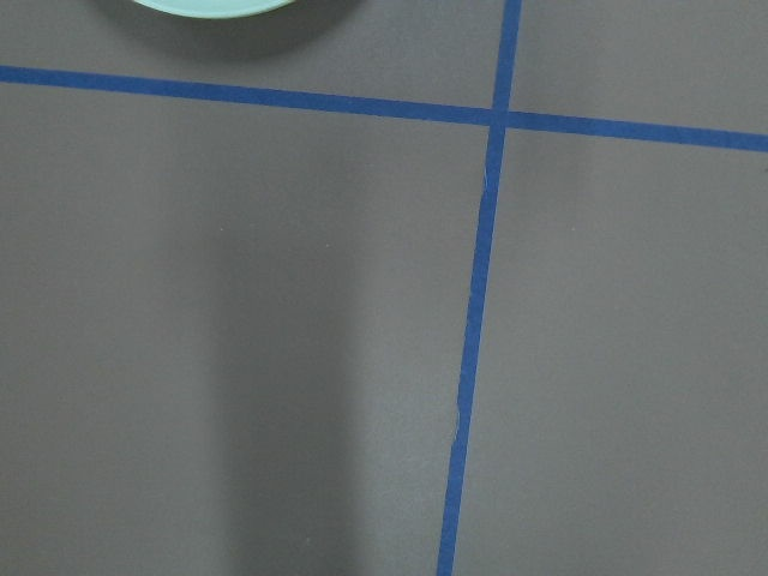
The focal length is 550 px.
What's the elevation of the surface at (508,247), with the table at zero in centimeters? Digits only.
0.0
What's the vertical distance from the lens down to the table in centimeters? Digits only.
35.3
